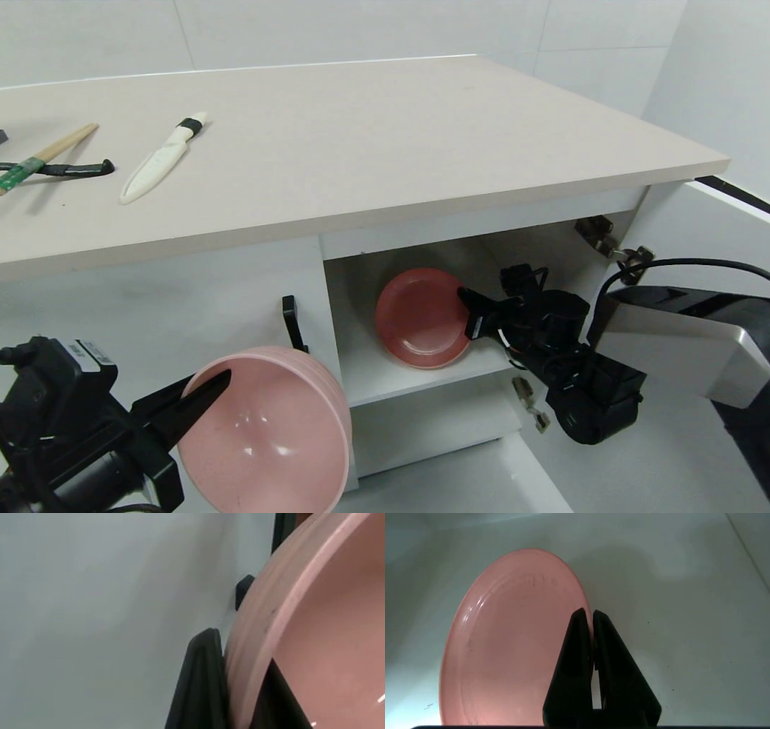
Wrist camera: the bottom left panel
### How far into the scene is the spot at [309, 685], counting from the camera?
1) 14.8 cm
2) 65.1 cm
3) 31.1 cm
1) 14.8 cm

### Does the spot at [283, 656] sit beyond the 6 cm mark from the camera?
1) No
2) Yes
2) Yes

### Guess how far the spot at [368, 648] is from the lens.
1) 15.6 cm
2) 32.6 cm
1) 15.6 cm

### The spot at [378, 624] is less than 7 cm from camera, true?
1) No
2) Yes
1) No

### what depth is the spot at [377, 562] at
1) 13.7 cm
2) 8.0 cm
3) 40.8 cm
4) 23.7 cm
1) 13.7 cm

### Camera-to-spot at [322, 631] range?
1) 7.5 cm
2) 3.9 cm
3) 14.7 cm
3) 14.7 cm

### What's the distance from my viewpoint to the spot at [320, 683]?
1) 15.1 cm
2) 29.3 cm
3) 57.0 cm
1) 15.1 cm

